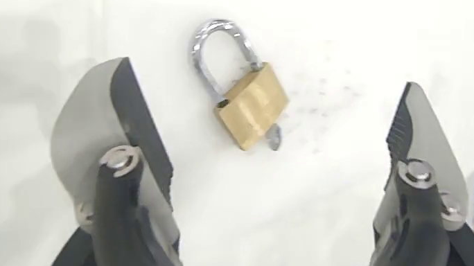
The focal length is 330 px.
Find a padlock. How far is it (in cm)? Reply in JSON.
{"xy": [250, 108], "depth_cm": 19.6}
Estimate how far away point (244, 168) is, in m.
0.22
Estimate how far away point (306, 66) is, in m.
0.24
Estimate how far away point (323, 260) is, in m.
0.30
